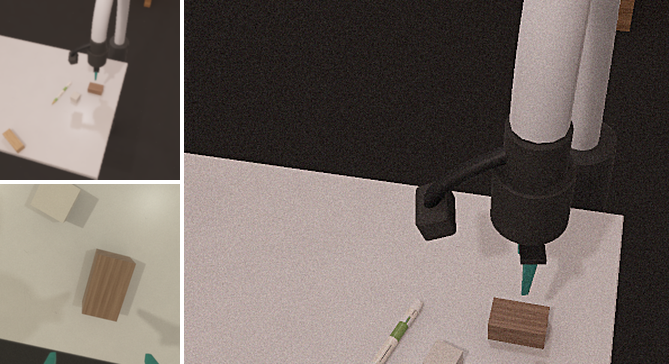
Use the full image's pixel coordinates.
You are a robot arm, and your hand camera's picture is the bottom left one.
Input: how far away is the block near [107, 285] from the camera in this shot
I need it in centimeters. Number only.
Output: 20.0
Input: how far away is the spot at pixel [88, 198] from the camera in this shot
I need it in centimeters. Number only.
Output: 20.5
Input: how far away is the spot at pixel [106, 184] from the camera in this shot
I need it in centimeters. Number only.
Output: 20.2
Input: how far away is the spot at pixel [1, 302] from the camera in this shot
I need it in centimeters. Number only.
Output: 23.4
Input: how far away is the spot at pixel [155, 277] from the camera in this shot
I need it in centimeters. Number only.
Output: 23.0
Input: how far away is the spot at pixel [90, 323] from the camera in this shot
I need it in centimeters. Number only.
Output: 24.3
